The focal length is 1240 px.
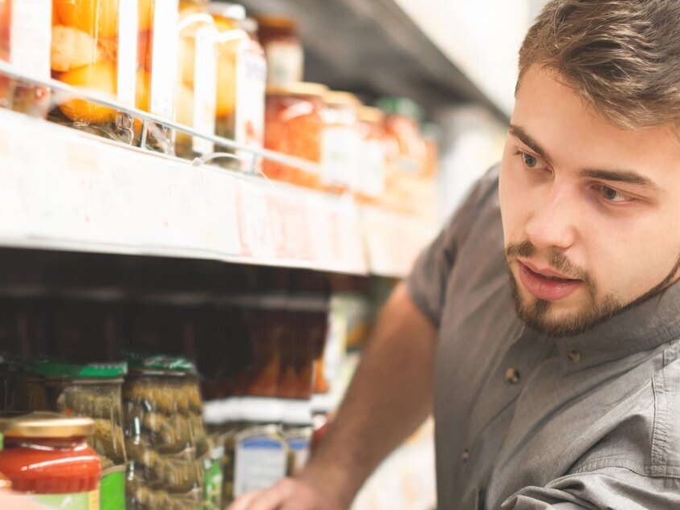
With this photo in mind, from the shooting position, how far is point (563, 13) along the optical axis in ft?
5.00

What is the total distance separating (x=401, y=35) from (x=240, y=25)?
38.9 inches

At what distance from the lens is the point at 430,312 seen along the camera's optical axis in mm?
2136

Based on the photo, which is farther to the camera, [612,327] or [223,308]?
[223,308]

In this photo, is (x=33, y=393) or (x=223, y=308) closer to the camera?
(x=33, y=393)

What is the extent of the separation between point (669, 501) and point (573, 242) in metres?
0.33

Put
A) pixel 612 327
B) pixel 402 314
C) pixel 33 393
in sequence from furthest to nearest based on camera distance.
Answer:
pixel 402 314 > pixel 612 327 > pixel 33 393

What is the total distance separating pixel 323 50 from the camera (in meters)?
2.96

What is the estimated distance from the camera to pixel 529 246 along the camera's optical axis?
1.49 meters

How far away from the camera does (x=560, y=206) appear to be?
1.43 meters

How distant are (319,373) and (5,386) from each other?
0.85m

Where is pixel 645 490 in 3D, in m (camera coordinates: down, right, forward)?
(0.24, 0.31, 1.26)

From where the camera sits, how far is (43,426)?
103cm

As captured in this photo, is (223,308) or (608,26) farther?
(223,308)

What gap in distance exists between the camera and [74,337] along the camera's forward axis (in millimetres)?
1935

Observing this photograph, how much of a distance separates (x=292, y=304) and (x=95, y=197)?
1.07 metres

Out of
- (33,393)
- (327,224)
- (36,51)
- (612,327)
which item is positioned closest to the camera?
(36,51)

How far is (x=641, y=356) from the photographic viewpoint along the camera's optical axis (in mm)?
1515

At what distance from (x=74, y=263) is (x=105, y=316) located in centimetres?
36

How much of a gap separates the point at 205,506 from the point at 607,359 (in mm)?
539

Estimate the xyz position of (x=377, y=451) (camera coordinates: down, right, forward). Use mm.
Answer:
(317, 61, 1985)

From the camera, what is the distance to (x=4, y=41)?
1.00 metres

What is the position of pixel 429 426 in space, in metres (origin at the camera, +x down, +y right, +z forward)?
(0.42, 0.22, 3.04)
